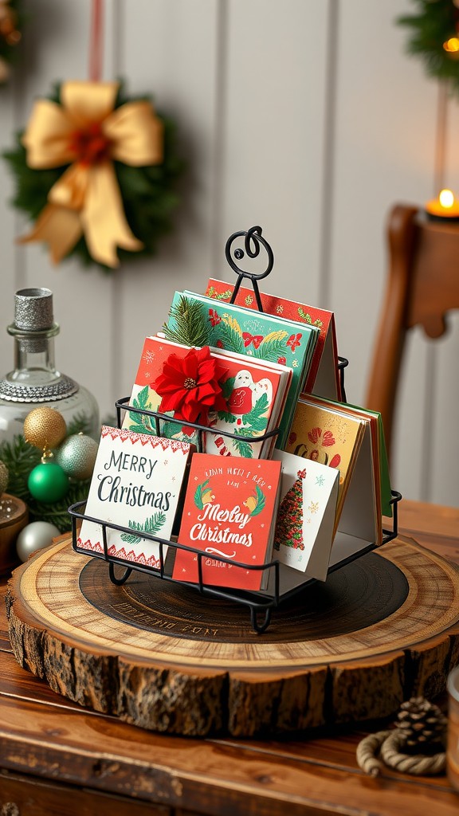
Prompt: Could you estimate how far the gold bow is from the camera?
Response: 8.5 ft.

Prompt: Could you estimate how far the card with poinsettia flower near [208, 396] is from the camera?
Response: 4.6 ft.

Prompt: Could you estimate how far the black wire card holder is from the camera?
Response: 4.7 ft.

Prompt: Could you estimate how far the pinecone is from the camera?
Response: 4.2 ft.

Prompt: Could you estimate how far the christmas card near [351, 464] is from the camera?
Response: 4.5 ft.

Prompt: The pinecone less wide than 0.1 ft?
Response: No.

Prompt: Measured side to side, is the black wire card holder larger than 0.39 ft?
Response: Yes.

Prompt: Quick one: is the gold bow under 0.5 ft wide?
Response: No.

